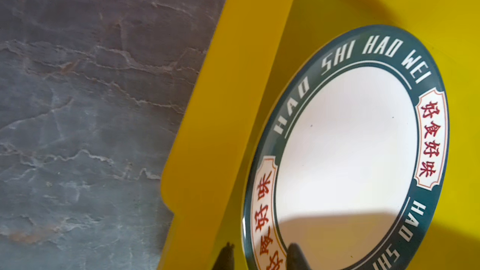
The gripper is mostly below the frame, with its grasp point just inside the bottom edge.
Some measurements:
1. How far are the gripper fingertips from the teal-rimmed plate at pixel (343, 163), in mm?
90
